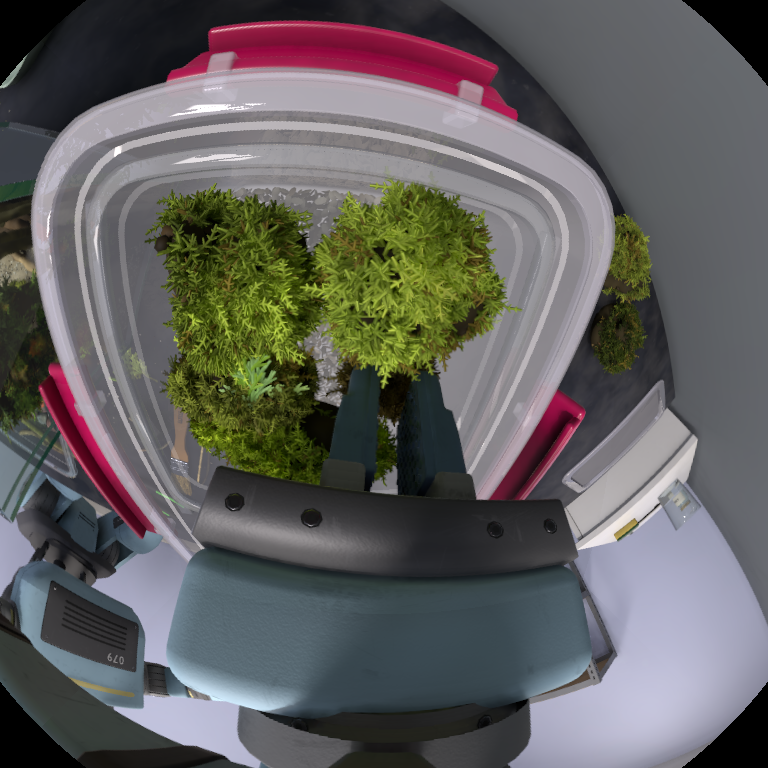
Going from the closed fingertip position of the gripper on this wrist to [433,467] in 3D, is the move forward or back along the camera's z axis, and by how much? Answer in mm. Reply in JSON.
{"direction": "back", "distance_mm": 48}

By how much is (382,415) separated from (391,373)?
0.097ft

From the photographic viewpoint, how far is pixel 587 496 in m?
0.658

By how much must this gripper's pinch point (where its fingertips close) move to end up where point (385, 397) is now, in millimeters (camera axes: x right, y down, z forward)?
(-2, -1, -2)

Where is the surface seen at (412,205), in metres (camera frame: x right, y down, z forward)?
(0.007, -0.045, 0.064)

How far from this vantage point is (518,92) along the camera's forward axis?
127 millimetres

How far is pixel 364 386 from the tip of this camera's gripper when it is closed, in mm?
29

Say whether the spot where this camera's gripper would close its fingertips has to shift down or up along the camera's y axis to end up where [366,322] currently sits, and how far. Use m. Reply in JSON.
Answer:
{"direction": "up", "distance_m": 0.025}

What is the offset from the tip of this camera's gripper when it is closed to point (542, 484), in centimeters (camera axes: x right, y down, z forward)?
(29.3, 18.0, 33.8)

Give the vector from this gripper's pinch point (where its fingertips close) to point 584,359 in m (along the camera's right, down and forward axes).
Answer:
(0.244, -0.037, 0.169)

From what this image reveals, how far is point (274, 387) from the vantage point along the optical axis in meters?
0.111

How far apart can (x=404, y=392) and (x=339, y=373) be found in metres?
0.031

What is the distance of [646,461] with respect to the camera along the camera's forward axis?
0.545 metres

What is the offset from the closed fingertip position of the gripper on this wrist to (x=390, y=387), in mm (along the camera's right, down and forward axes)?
(1, -6, 0)

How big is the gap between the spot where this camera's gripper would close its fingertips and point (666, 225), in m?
0.321

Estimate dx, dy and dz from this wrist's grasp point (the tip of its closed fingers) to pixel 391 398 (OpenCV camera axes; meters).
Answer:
(0.001, -0.001, -0.003)

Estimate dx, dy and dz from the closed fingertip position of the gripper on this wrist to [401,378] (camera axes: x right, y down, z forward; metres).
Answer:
(0.005, -0.009, -0.008)

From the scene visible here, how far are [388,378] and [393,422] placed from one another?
3.2 cm

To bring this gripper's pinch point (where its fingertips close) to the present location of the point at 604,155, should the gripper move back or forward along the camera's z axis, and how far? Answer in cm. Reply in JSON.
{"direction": "forward", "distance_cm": 2.5}

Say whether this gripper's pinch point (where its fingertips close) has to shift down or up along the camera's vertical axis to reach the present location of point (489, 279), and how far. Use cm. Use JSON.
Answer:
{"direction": "up", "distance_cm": 3.8}
